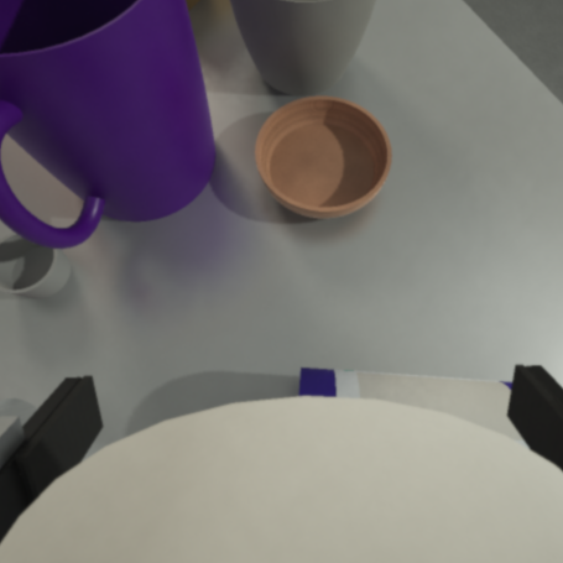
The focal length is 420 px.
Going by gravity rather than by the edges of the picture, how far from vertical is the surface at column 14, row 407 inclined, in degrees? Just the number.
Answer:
0
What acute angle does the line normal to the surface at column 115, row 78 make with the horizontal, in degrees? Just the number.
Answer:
0
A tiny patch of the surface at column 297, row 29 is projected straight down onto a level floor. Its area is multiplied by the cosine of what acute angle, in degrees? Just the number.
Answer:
86
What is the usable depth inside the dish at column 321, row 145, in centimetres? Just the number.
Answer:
1.7
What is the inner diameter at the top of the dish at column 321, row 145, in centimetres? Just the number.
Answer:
7.4
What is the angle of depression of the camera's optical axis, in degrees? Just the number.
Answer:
72
